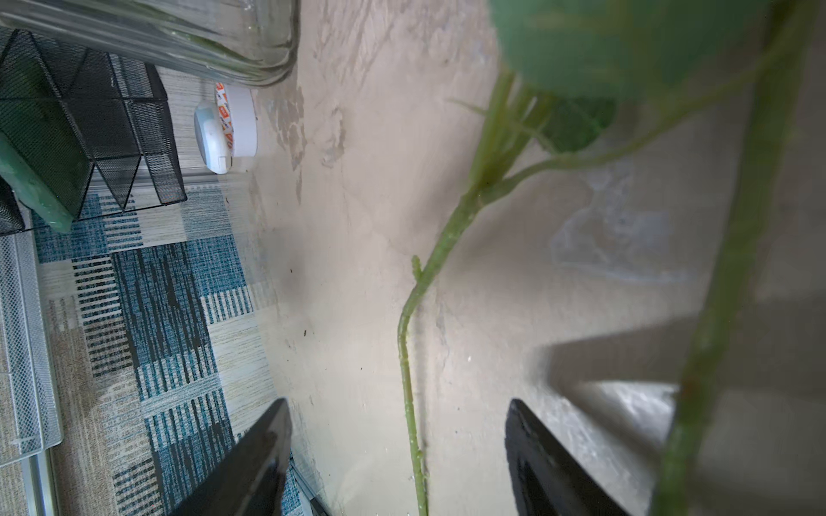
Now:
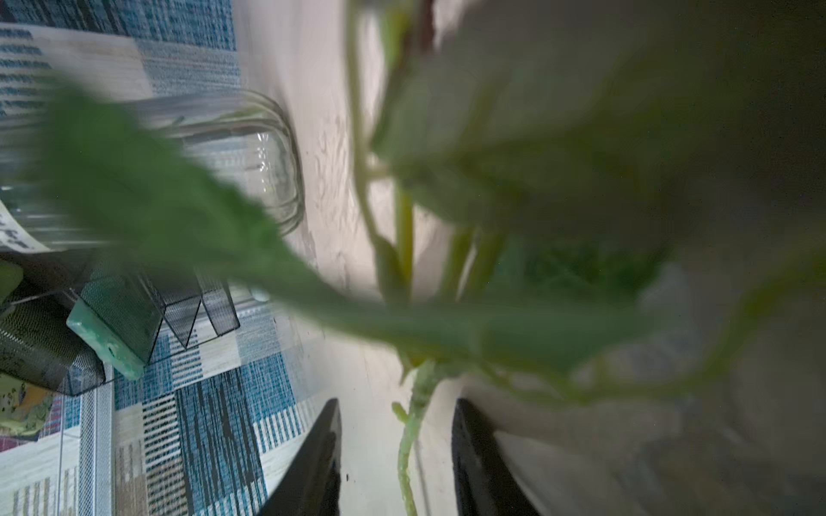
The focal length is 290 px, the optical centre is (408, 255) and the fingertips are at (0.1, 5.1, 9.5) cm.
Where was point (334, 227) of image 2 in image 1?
[334, 80]
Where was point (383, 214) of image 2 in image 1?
[403, 61]
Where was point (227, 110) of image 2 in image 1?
out of view
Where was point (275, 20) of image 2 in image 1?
out of view
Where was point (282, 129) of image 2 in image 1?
out of view
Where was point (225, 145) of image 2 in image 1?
out of view
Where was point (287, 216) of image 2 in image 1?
[274, 62]
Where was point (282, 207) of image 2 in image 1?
[271, 50]
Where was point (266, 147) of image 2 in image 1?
out of view
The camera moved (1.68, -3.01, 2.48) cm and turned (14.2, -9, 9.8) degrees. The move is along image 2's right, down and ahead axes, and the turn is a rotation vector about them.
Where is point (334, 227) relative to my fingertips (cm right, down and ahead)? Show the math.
Same point in image 1: (334, 80)
Lens distortion: small, but non-square pixels can throw off triangulation
Depth by eye ≈ 17.1 cm
Right of the camera ≈ -4.4 cm
Down from the camera ≈ -1.5 cm
Offset = (right, down, depth) - fingertips = (-4.4, -1.5, 17.1) - (0.1, 5.1, 9.5) = (-4.5, -6.6, 7.6) cm
If I closed now, would that point be between the fingertips? no
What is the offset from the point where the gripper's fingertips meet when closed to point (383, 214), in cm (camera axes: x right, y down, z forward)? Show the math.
Same point in image 1: (403, 61)
Lens distortion: small, but non-square pixels can throw off triangulation
Depth by eye ≈ 11.4 cm
Right of the camera = (x - centre x) · depth / focal length = (383 - 408) · 11.4 / 290 = -1.0 cm
Down from the camera = (y - centre y) · depth / focal length = (214 - 255) · 11.4 / 290 = -1.6 cm
Offset = (right, down, depth) - fingertips = (-1.0, -1.6, 11.4) - (0.1, 5.1, 9.5) = (-1.1, -6.7, 1.9) cm
If I closed now, would that point be between the fingertips? no
